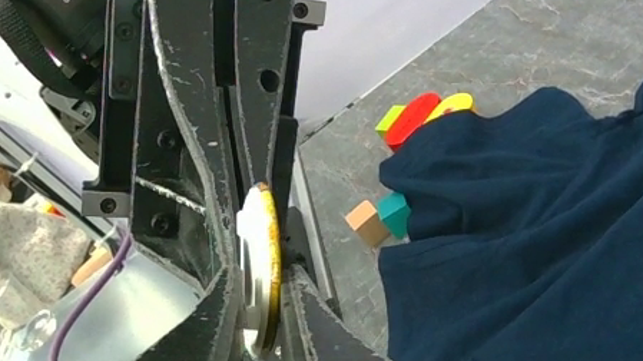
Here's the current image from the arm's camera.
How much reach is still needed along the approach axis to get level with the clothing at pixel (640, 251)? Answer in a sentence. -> Along the gripper's pointing direction, the clothing at pixel (640, 251) lies ahead of the fingertips by 113 millimeters.
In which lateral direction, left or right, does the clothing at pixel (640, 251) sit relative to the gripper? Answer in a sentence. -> The clothing at pixel (640, 251) lies to the gripper's right.
